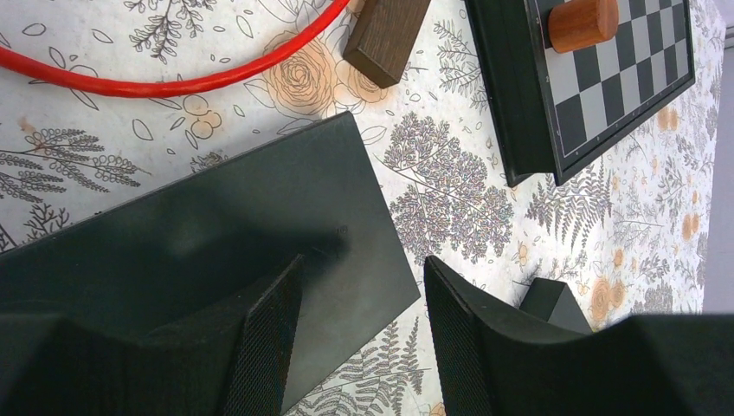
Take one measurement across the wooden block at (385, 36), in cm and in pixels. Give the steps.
True size ≈ 3.2 cm
Opposite edges: (356, 25), (412, 46)
Size in pixels = √((412 - 356)² + (46 - 25)²) = 60 px
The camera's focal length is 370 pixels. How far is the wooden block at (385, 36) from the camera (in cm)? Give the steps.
Distance from the camera = focal length · true size / size in pixels = 370 · 3.2 / 60 = 19.7 cm
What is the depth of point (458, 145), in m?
0.242
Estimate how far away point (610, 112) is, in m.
0.289
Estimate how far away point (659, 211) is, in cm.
46.5
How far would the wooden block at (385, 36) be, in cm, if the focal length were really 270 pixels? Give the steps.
Distance from the camera = focal length · true size / size in pixels = 270 · 3.2 / 60 = 14.4 cm
